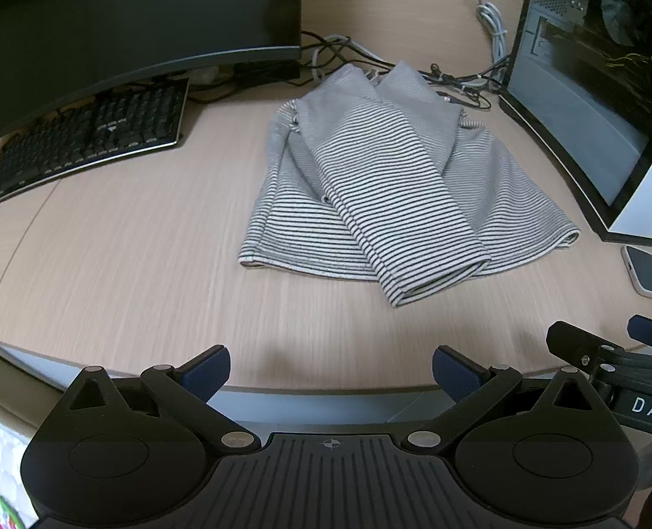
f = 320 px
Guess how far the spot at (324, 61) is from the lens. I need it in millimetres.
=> about 457 millimeters
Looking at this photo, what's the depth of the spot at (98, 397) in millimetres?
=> about 72 millimeters
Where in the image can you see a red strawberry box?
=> no red strawberry box in view
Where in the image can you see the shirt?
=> (388, 190)
